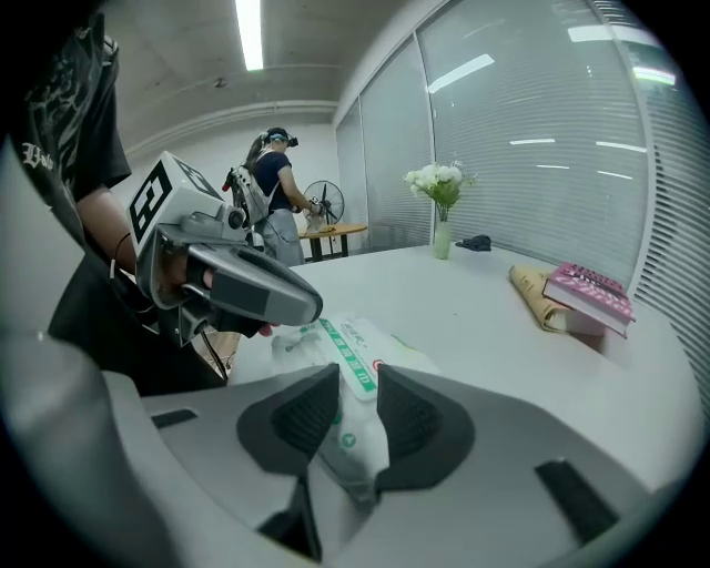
Input: Can you tell how far point (x=304, y=170) is from the camera?
Output: Roughly 2.56 m from the viewpoint.
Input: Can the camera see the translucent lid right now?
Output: no
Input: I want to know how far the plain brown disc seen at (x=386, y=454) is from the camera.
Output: I can't spot any plain brown disc.
Input: how far point (x=328, y=203) from the pack seen at (x=355, y=344)
Output: Estimated: 2.89 m.
